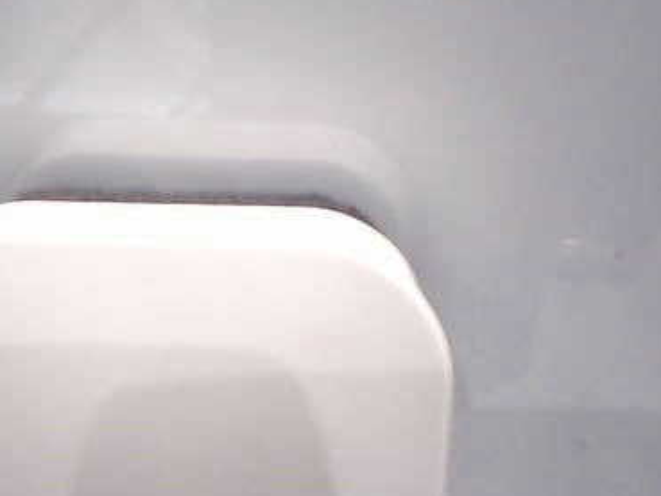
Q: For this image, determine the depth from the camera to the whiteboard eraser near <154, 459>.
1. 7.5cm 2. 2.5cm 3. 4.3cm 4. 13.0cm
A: 1. 7.5cm
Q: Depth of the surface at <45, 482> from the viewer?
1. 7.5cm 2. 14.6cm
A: 1. 7.5cm
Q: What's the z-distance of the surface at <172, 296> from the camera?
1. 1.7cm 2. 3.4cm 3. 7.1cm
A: 3. 7.1cm
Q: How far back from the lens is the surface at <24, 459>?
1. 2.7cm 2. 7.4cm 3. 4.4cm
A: 2. 7.4cm
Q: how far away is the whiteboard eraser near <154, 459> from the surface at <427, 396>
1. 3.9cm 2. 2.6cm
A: 2. 2.6cm
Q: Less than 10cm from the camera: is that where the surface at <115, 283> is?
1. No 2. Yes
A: 2. Yes
